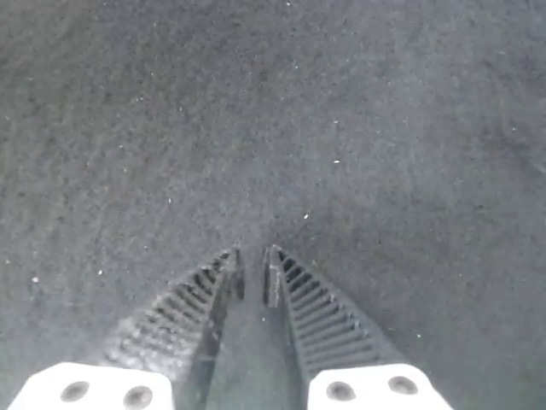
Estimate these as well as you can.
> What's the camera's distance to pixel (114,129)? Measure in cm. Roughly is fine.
15 centimeters.
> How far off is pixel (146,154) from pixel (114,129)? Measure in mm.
16 millimeters.
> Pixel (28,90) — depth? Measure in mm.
151 millimeters.
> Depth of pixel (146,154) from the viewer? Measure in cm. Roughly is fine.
15 centimeters.
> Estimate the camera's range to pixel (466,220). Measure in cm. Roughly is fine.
13 centimeters.
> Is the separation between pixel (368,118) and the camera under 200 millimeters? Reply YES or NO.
YES.
